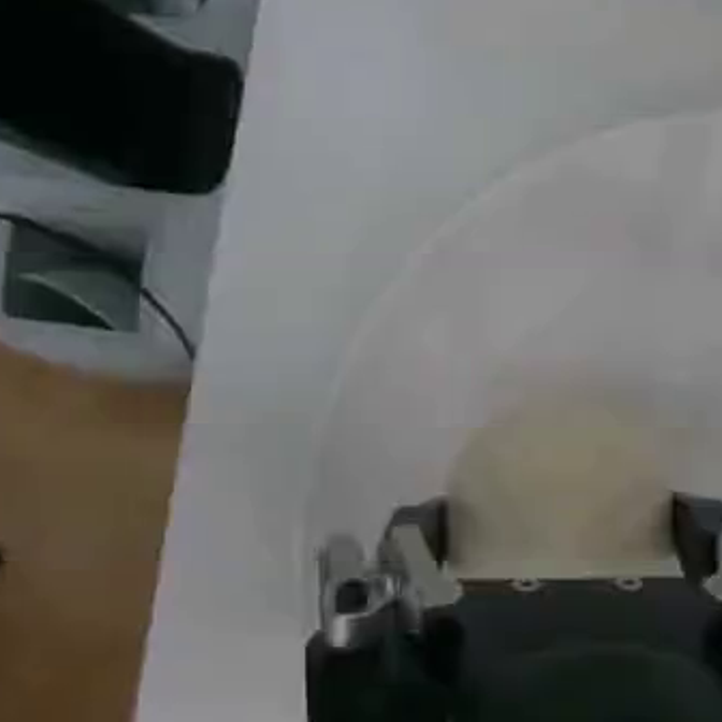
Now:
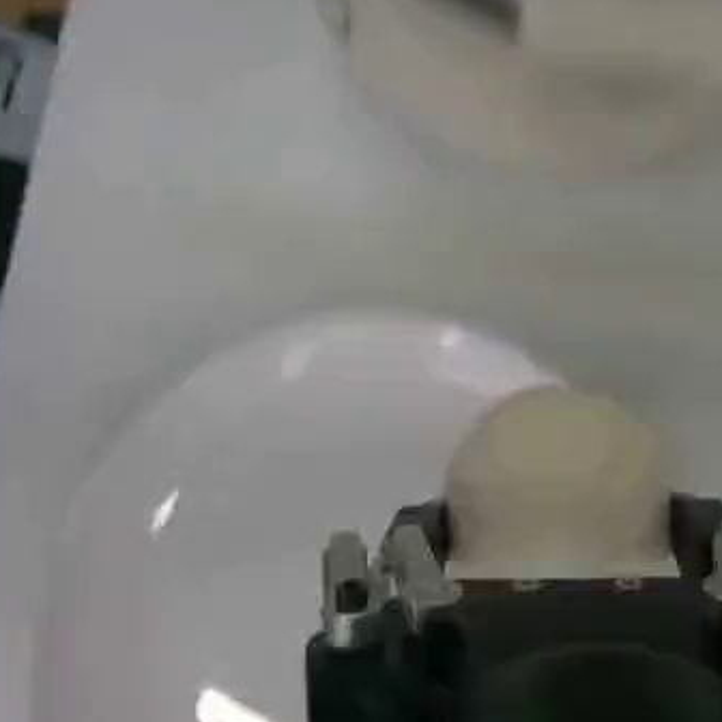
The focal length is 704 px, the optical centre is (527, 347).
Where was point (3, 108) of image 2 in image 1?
[203, 5]
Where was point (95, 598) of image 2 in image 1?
[377, 492]
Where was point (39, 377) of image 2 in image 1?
[292, 206]
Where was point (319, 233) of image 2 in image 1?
[645, 14]
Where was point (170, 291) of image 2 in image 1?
[452, 94]
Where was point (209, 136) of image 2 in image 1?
out of view
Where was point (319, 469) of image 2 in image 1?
[663, 334]
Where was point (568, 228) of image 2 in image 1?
out of view
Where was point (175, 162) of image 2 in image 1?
out of view
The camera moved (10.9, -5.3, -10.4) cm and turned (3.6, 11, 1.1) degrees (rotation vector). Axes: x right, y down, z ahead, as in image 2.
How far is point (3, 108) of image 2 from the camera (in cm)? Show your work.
In image 1: (203, 5)
Lens distortion: too large to triangulate
Depth ≈ 88.9 cm
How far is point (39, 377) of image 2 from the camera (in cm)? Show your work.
In image 1: (292, 206)
Lens distortion: small
Corrected for the turn = (292, 206) rotated by (-3.6, -11, -1.1) degrees = (130, 247)
Parallax in y = 247 - 377 = -130 px
Pixels from centre = 247 - 347 = -100 px
Depth = (focal length × move down - pixels from centre × move ahead) / parallax = (704 × (-5.3) - (-100) × (-10.4)) / (-130) = (-3731.2 - 1040) / (-130) = -4771.2 / (-130) = 36.7 cm
